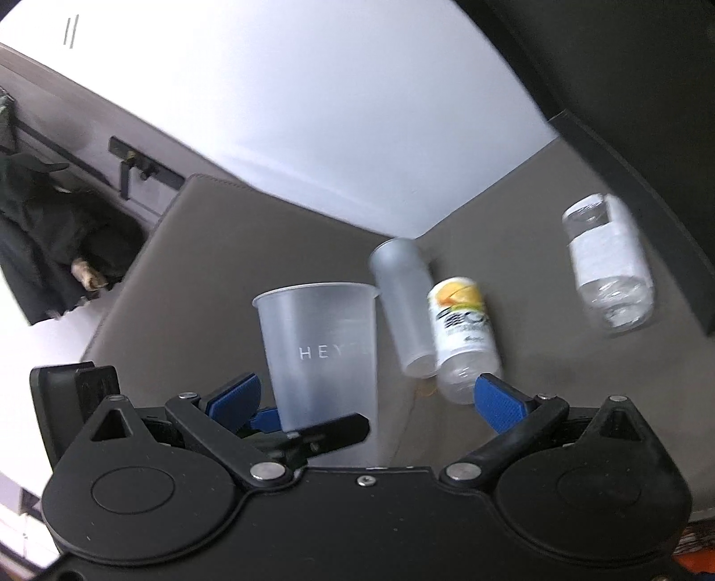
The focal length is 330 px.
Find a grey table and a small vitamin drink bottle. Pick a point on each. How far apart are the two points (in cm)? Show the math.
Grey table: at (223, 241), depth: about 40.3 cm
Small vitamin drink bottle: at (462, 330), depth: about 29.9 cm
Gap in the image plane: about 29.6 cm
Depth gap = 40.3 - 29.9 = 10.4 cm
Straight-line distance = sqrt(gap in the image plane^2 + depth gap^2) = sqrt(29.6^2 + 10.4^2) = 31.4 cm
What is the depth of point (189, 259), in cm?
36.7
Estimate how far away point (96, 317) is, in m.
0.78
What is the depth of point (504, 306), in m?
0.33
